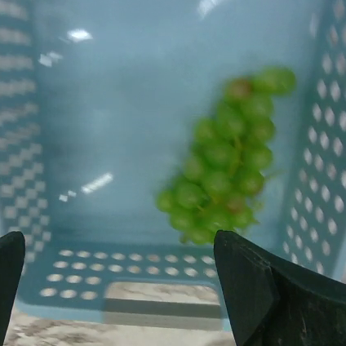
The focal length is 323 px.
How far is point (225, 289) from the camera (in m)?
0.134
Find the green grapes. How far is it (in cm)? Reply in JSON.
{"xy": [226, 159], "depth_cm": 21.3}
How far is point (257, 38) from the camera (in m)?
0.213
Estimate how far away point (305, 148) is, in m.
0.223
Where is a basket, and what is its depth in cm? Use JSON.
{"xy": [117, 122], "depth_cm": 24.4}
